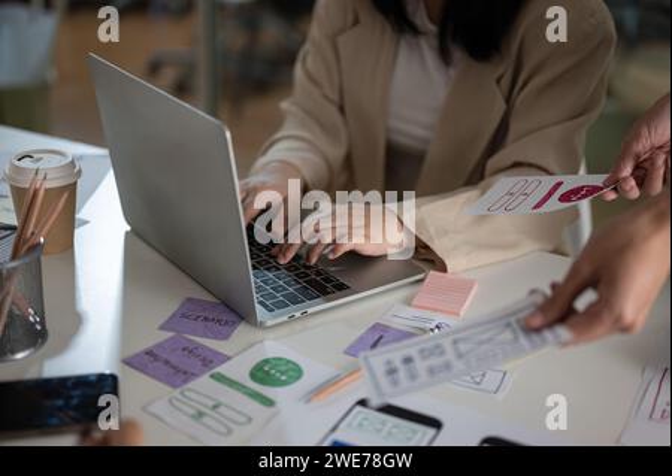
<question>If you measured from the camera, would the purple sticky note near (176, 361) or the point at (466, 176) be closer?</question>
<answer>Closer: the purple sticky note near (176, 361)</answer>
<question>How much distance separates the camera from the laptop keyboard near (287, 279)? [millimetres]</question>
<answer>Maybe 1301mm.</answer>
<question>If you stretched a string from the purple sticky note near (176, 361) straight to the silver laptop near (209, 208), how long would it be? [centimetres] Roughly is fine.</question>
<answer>Somewhere around 15cm.</answer>
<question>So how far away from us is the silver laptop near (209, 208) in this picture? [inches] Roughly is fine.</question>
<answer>The camera is 47in from the silver laptop near (209, 208).</answer>
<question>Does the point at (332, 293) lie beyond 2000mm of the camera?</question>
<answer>No.</answer>
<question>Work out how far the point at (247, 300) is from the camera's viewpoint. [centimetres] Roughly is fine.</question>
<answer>It's 121cm away.</answer>
